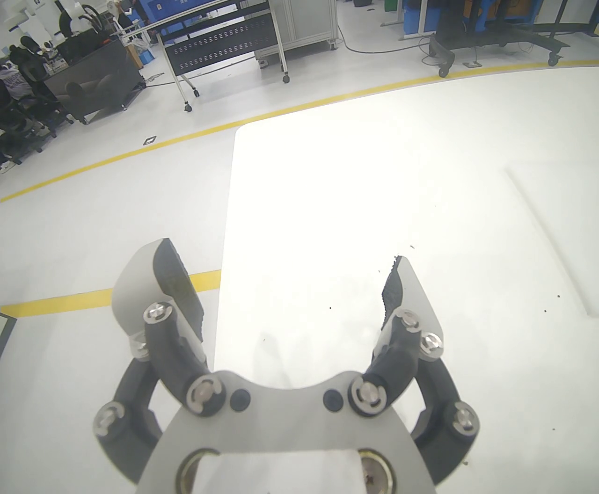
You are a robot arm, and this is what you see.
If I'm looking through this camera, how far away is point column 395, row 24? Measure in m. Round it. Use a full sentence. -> As far as I can tell, point column 395, row 24 is 2.8 m from the camera.
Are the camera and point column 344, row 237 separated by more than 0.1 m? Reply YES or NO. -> YES.
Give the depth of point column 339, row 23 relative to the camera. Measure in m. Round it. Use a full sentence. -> The distance from the camera to point column 339, row 23 is 3.3 m.
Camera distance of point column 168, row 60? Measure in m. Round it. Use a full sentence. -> The range from the camera to point column 168, row 60 is 2.1 m.
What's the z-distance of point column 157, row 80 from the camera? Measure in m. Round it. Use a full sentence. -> The z-distance from the camera to point column 157, row 80 is 3.6 m.
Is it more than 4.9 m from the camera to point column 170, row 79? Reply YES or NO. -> NO.
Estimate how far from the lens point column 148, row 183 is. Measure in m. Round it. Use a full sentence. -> Relative to the camera, point column 148, row 183 sits at a depth of 1.9 m.
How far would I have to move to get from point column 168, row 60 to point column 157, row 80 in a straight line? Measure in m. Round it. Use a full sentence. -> Point column 168, row 60 and point column 157, row 80 sit about 2.0 m from each other.
